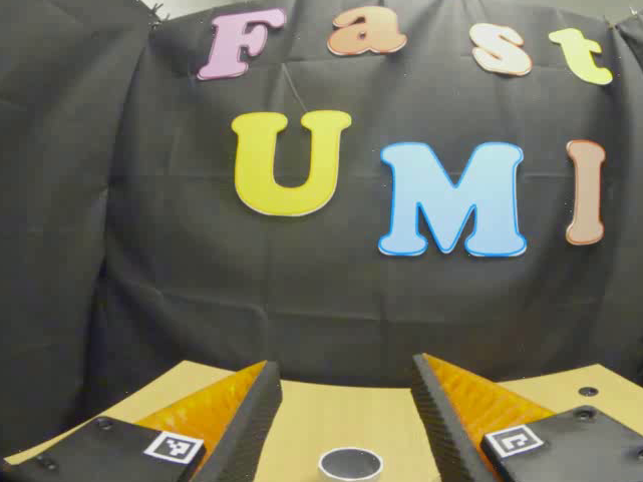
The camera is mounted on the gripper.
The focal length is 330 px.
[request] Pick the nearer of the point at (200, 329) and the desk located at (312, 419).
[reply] The desk located at (312, 419)
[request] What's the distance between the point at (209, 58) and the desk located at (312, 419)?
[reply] 109.1 cm
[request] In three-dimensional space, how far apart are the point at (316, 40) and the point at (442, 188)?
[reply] 56.9 cm
